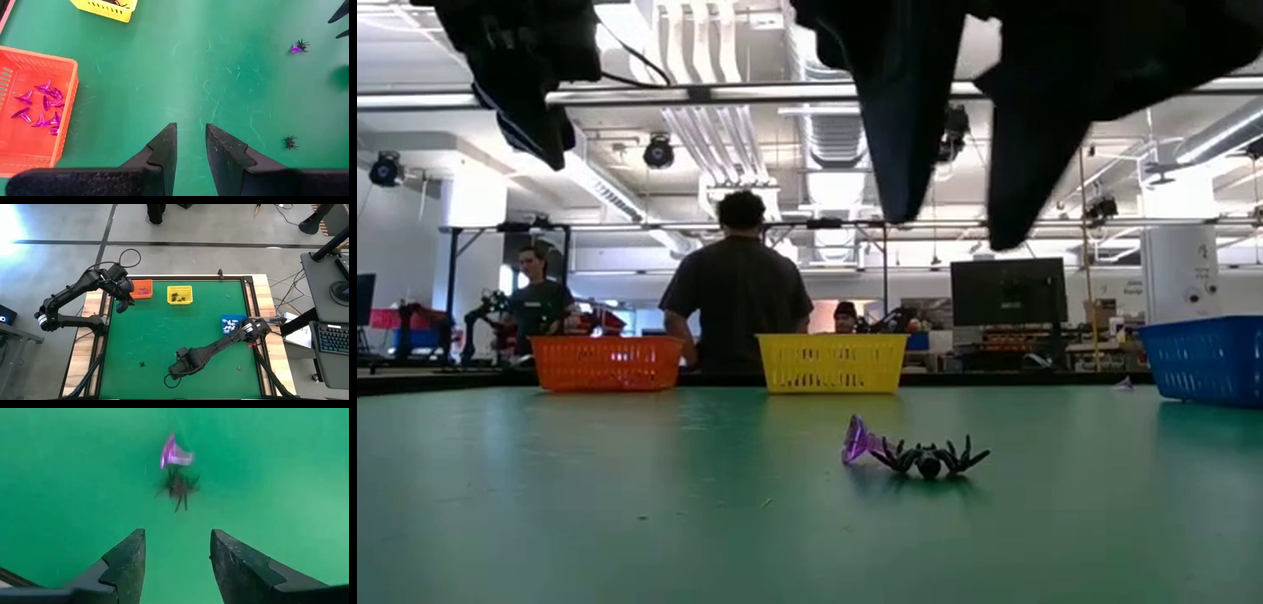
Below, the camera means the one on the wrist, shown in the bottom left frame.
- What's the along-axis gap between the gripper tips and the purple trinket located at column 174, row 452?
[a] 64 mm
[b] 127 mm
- [a] 64 mm
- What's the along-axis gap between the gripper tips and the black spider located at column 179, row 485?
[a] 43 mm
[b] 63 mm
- [b] 63 mm
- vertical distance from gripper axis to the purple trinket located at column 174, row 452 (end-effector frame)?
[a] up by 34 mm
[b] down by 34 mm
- [a] up by 34 mm
